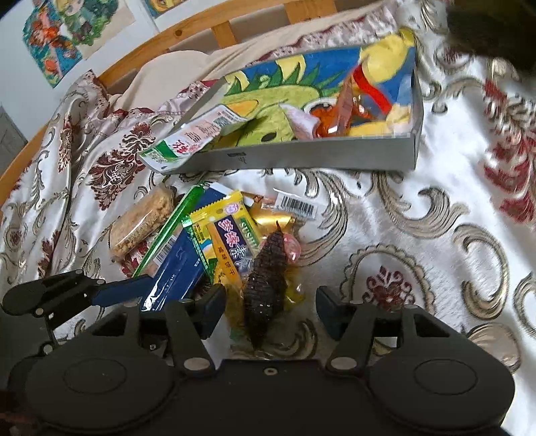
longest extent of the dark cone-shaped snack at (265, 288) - 3 inches
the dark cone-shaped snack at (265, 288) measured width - 1 inch
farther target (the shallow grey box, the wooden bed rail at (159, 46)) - the wooden bed rail
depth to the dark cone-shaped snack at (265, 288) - 6 inches
